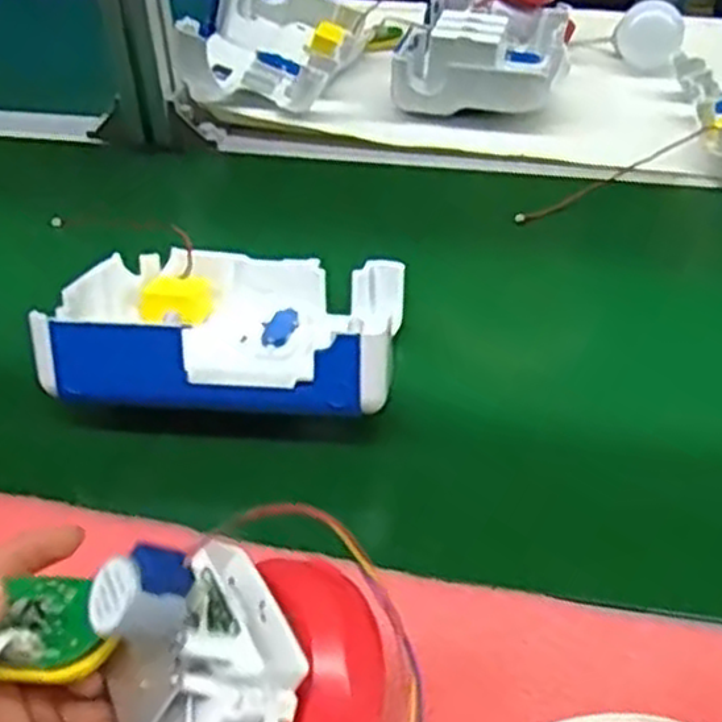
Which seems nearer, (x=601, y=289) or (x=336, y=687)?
(x=336, y=687)

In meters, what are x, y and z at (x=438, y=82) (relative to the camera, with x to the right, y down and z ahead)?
(0.064, -0.229, 0.771)

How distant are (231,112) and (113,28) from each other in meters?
0.12

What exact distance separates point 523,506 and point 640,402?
170 mm

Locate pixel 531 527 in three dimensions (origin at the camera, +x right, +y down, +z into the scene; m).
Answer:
(0.189, 0.185, 1.029)

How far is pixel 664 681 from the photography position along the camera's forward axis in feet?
1.17

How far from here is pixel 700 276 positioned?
0.93m

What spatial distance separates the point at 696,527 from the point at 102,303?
694mm

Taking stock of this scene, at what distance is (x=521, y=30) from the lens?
34.65 inches

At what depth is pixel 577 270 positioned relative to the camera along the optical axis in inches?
37.34

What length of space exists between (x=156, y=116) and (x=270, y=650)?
1.821 feet

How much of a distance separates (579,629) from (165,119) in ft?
1.76

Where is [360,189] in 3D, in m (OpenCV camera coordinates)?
(0.000, -0.156, 0.849)

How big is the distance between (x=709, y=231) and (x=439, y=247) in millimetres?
268

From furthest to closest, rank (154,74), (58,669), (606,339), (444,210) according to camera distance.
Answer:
1. (606,339)
2. (444,210)
3. (154,74)
4. (58,669)

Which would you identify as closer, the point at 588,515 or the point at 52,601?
the point at 52,601

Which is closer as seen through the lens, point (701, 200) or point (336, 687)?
point (336, 687)

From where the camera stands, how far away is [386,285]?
570 mm

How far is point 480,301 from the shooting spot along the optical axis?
3.105ft

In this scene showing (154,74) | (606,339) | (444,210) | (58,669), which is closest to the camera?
(58,669)

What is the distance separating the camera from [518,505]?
1018mm

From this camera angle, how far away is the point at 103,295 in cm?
55.5

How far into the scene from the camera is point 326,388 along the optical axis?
465mm
